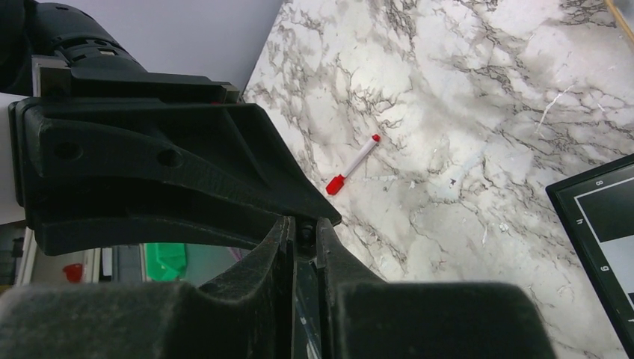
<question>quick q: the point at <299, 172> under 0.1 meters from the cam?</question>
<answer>No.</answer>
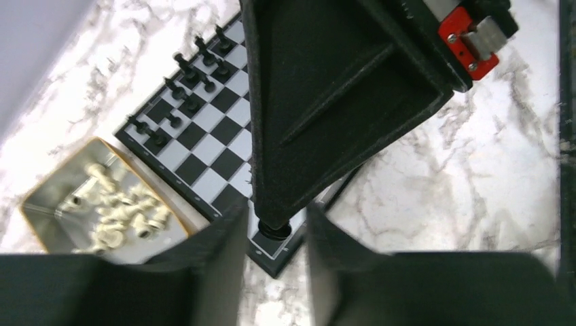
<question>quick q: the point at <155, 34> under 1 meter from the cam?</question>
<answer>Yes.</answer>
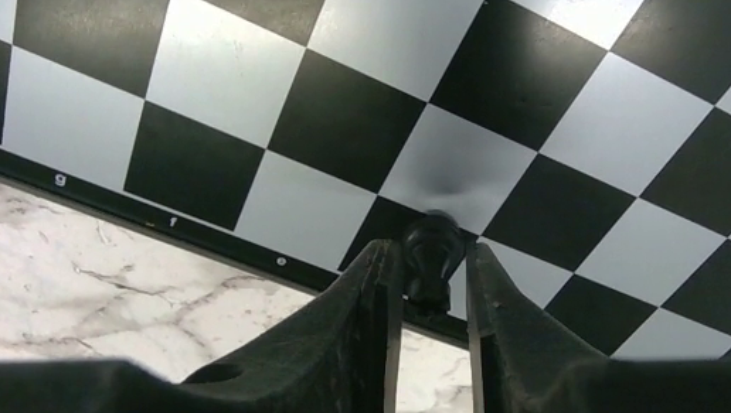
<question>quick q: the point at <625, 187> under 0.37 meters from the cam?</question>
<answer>Yes.</answer>
